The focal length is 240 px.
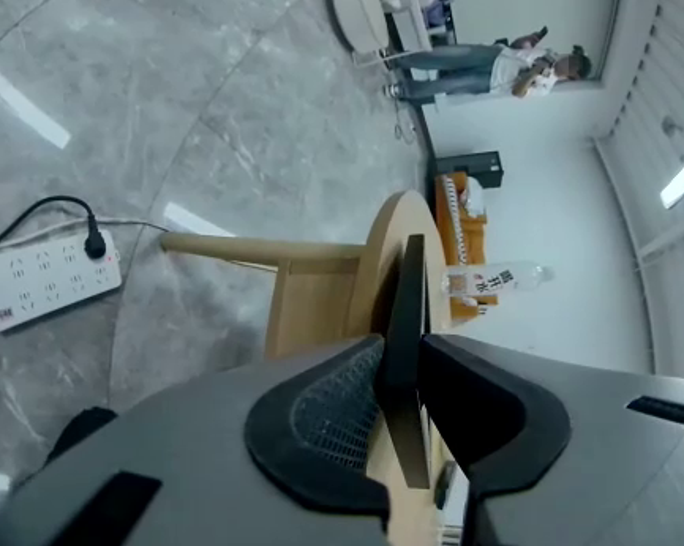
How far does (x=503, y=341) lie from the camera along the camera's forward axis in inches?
94.84

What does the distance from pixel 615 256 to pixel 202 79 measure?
3.90 meters

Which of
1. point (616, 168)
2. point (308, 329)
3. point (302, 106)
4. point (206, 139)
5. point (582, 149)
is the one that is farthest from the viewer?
point (582, 149)

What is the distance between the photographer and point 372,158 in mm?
1278

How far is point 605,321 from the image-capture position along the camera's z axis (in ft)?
5.85

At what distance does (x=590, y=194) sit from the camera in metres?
2.02

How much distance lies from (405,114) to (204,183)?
7.379ft

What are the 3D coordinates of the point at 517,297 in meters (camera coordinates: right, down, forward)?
(2.036, 0.385, 2.403)

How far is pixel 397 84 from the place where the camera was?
4.845 feet

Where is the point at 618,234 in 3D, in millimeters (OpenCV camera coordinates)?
(3433, -276, 1772)

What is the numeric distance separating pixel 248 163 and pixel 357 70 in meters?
1.06

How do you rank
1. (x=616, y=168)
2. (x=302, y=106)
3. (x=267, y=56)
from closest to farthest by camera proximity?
1. (x=267, y=56)
2. (x=302, y=106)
3. (x=616, y=168)

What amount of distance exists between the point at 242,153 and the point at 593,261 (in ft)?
11.65

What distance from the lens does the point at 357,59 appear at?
1033 millimetres

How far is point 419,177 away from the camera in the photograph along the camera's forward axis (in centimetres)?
239.8

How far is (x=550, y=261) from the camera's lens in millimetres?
2242

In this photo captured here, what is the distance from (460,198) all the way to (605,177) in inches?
90.78

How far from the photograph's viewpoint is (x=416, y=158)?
2319mm

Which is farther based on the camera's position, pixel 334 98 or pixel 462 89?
pixel 462 89

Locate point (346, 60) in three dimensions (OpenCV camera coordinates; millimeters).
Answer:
(-32, -1107, 968)

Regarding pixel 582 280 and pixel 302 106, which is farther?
pixel 582 280

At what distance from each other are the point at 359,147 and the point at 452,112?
228.5 cm

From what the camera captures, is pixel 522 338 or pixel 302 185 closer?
pixel 302 185
